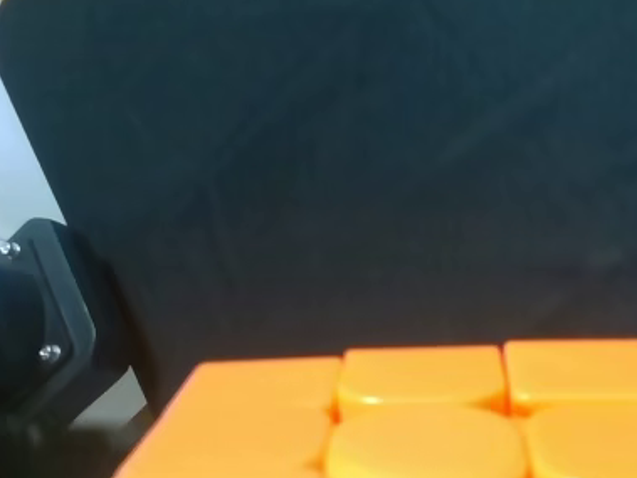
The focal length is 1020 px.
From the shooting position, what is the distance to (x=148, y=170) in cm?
50.2

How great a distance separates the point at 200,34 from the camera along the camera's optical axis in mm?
514

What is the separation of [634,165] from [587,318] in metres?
0.061

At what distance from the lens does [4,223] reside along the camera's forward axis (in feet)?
2.945

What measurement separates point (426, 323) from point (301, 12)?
0.167m

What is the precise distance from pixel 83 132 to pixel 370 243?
0.600ft

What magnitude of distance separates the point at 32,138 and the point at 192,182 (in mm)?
114

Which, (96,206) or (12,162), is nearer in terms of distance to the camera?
(96,206)

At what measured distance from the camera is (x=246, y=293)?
17.91 inches

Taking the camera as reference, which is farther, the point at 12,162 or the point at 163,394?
the point at 12,162

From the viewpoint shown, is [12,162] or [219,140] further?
[12,162]

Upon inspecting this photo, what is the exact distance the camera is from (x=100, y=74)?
0.542 m

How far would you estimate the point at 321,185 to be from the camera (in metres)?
0.449

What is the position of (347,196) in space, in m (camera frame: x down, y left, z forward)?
(-0.018, -0.012, 0.442)

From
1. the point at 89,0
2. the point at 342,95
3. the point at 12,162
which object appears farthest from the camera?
the point at 12,162

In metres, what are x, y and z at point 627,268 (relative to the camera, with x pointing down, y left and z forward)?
(0.011, -0.116, 0.379)

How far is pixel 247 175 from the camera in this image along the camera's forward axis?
471 mm

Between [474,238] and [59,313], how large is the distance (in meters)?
0.182

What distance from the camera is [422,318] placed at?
1.349 ft

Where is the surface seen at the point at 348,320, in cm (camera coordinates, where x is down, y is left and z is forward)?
(3.4, -1.3, 42.7)

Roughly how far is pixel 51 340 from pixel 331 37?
0.182 m

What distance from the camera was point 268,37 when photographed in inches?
19.34

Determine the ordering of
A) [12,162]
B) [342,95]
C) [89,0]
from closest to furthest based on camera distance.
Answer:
[342,95] < [89,0] < [12,162]
